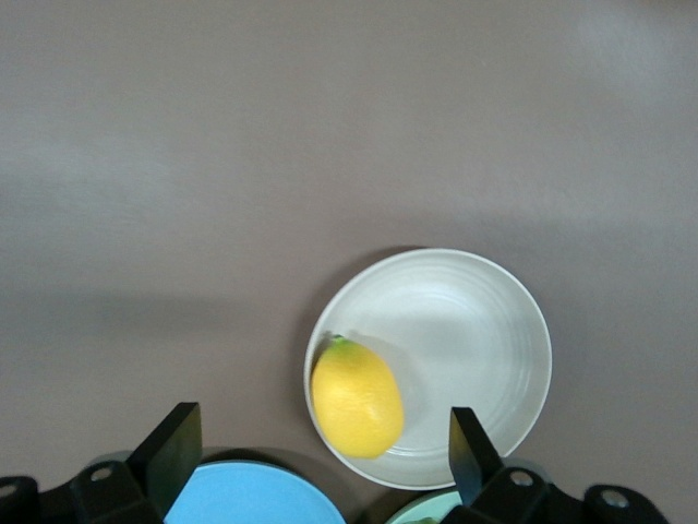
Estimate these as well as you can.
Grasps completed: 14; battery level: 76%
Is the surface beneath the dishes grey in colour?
Yes, it is grey.
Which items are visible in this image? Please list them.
Lemon, white plate, blue dish, pale green dish, black gripper fingers
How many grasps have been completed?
A total of 14 grasps have been completed.
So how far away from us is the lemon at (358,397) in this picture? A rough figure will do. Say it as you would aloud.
Twenty-nine centimetres.
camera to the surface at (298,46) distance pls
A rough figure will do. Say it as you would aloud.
Thirty-one centimetres.
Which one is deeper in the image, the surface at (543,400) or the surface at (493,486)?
The surface at (543,400).
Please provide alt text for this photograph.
A yellow lemon rests on a white plate between black gripper fingers, with a blue dish and a pale green dish partly visible below.
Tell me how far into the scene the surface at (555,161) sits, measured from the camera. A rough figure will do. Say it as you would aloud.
Thirty-four centimetres.
